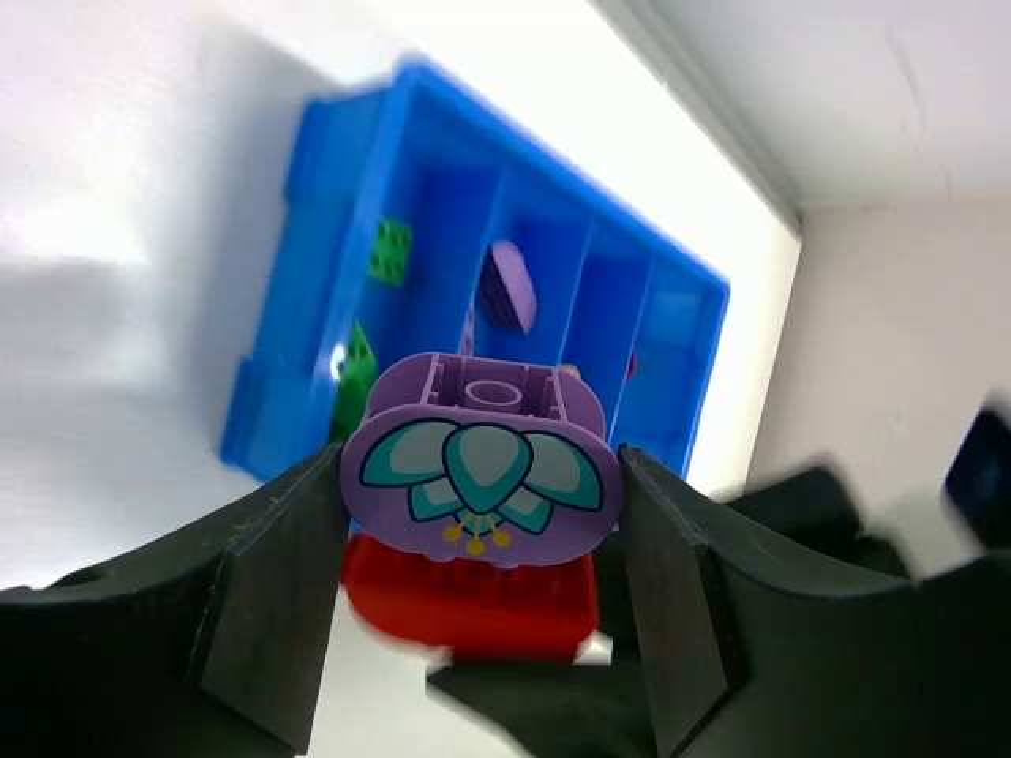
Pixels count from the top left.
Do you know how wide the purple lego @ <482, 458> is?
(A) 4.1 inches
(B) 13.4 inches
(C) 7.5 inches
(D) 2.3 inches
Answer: (D)
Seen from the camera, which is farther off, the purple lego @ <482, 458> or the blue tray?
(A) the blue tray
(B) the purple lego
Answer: (A)
